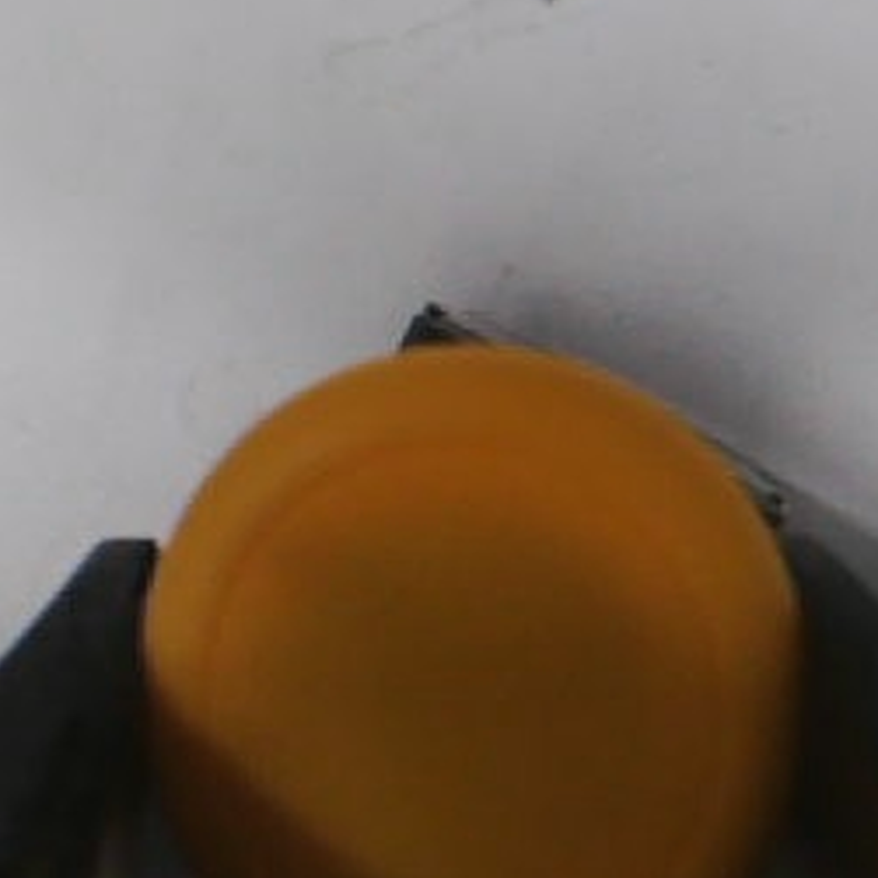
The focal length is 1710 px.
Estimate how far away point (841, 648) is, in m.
0.102
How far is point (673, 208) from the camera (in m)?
0.174
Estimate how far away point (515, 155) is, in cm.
17.6
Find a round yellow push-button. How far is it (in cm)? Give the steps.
Position in the image: (477, 617)
Edge pixels: (152, 690), (795, 690)
Size in pixels = 795 - 152 = 643 px
Real size ≈ 3.8 cm
Distance = focal length * real size / size in pixels = 1710 * 3.8 / 643 = 10.1 cm
